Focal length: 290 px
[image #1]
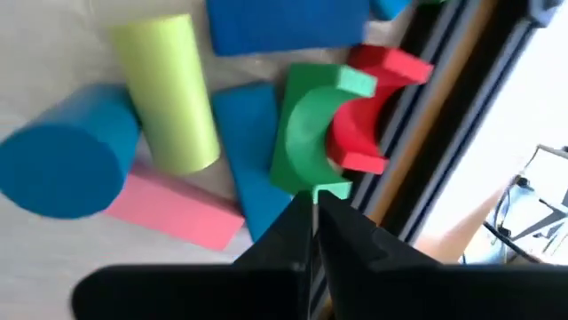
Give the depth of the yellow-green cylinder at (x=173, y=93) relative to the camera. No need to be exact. about 11 centimetres
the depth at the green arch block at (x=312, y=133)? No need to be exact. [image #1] about 15 centimetres
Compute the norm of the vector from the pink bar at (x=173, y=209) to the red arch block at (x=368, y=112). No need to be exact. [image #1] about 12 centimetres
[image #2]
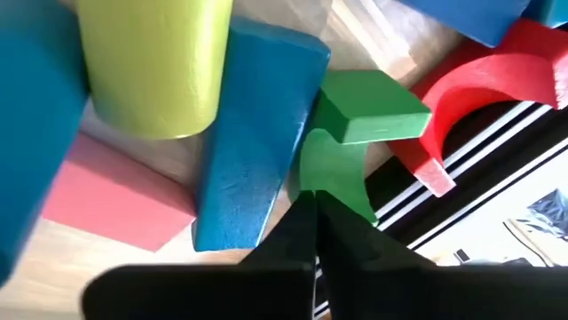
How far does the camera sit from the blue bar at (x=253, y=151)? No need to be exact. about 9 centimetres
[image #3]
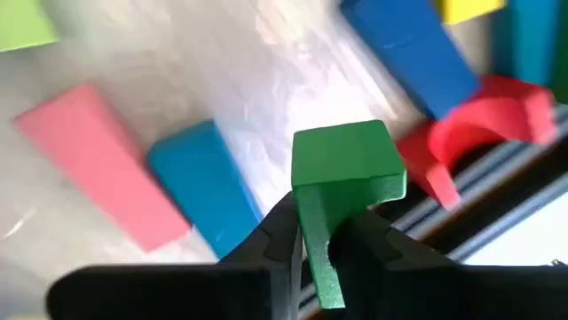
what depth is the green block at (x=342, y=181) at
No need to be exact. about 7 centimetres
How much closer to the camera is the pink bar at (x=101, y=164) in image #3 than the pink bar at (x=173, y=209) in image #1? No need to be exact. 3 centimetres
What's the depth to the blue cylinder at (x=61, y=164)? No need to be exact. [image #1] about 8 centimetres
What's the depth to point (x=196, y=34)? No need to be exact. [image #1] about 13 centimetres
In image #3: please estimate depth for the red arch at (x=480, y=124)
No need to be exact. about 14 centimetres
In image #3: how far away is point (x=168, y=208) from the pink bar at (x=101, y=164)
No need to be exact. about 3 centimetres
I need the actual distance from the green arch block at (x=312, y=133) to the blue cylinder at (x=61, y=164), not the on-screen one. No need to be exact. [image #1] about 10 centimetres
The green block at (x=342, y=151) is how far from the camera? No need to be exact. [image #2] about 11 centimetres
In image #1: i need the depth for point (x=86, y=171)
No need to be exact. about 8 centimetres
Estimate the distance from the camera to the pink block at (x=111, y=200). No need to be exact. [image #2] about 9 centimetres
